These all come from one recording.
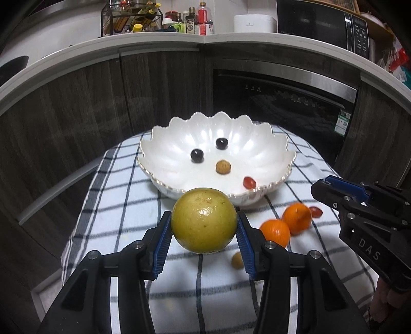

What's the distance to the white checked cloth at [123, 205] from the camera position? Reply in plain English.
Around 24.3 cm.
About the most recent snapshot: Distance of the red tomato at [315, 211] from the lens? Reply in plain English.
The red tomato at [315, 211] sits about 20.7 cm away.
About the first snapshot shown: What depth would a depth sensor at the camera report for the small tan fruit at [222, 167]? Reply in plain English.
The depth is 28.5 cm.
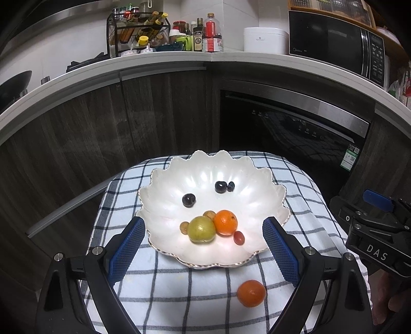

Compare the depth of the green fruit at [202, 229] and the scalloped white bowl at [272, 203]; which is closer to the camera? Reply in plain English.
The green fruit, by the look of it.
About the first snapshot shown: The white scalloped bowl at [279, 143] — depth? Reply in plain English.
Around 29.4 cm.
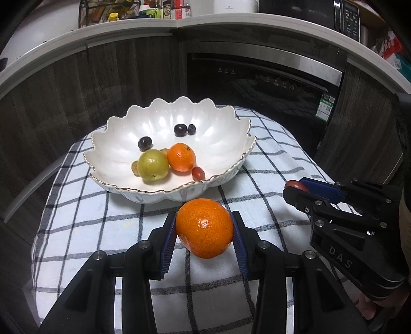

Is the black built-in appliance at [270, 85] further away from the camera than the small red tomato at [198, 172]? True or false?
true
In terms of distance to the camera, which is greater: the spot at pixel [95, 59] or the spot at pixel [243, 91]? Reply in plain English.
Looks like the spot at pixel [243, 91].
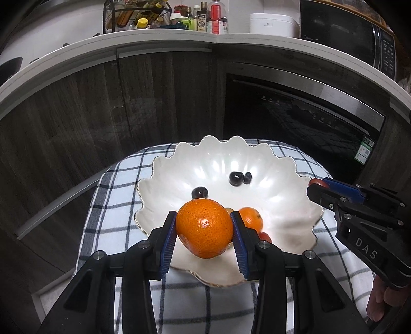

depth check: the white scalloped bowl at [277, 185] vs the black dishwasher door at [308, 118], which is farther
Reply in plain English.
My answer is the black dishwasher door.
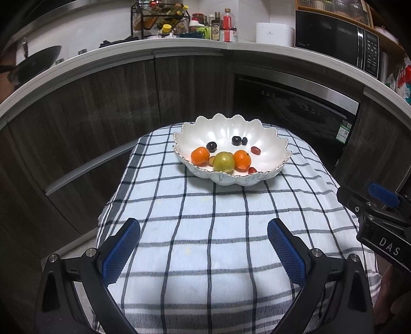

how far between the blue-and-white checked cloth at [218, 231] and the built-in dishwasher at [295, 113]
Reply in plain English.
About 57.6 cm.
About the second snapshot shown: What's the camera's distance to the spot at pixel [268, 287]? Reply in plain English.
Depth: 19.6 cm.
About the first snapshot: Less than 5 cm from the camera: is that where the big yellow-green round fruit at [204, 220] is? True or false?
false
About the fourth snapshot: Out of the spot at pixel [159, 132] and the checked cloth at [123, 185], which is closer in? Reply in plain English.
Should be the checked cloth at [123, 185].
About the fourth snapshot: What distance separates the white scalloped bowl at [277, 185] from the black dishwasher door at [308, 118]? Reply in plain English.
About 30.1 cm apart.
